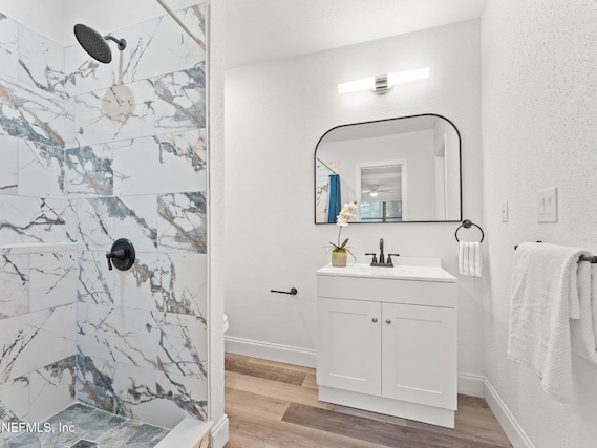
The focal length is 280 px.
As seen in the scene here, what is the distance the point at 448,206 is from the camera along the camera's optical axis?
75.2 inches

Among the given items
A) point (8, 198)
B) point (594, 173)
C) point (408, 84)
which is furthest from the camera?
point (408, 84)

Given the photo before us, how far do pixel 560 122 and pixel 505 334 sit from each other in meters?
1.10

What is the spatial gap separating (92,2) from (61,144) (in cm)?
77

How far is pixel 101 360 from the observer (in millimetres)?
1442

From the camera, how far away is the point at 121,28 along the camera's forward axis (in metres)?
1.41

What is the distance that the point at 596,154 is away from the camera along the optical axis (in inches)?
33.5

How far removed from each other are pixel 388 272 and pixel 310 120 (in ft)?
4.33

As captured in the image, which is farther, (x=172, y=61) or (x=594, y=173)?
(x=172, y=61)

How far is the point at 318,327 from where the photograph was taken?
1729mm

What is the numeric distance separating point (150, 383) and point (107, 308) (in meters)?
0.44

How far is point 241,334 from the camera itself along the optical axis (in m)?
2.40

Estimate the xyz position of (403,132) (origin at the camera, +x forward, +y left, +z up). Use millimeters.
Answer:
(2003, -755, 658)

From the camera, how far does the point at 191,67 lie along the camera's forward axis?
4.26 feet

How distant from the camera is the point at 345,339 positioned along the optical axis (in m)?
1.68

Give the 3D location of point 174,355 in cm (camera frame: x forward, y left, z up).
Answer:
(131, 59, -63)

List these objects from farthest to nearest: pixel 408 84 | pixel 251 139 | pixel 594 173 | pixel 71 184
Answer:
pixel 251 139, pixel 408 84, pixel 71 184, pixel 594 173

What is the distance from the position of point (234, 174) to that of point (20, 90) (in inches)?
54.2

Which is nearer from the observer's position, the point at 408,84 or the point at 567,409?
the point at 567,409

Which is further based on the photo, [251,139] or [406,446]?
[251,139]

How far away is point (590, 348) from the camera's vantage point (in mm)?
774

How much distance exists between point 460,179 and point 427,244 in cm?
49

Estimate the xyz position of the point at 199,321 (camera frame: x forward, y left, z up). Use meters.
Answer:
(1.28, 0.46, -0.46)
